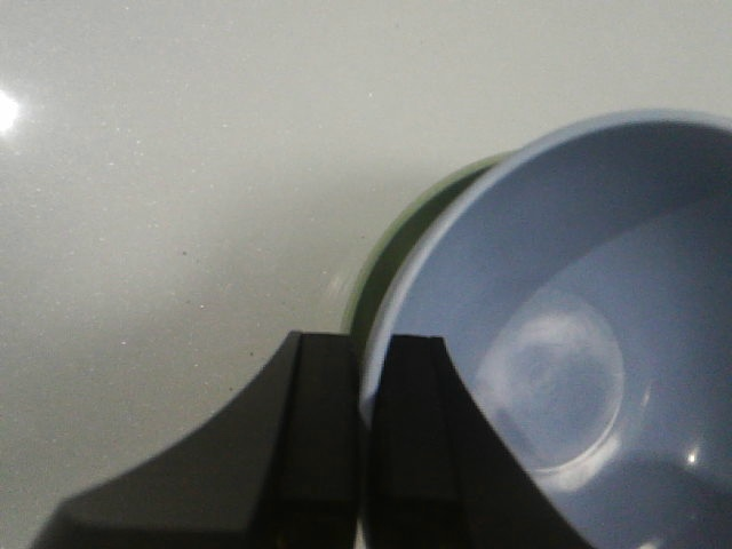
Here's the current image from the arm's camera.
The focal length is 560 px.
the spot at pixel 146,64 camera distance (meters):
0.21
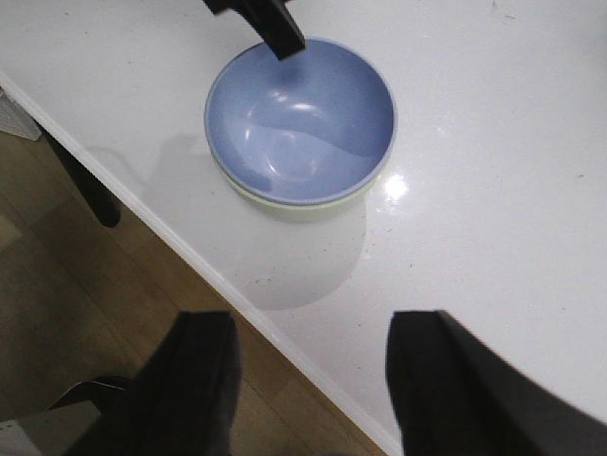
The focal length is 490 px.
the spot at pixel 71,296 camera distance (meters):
1.17
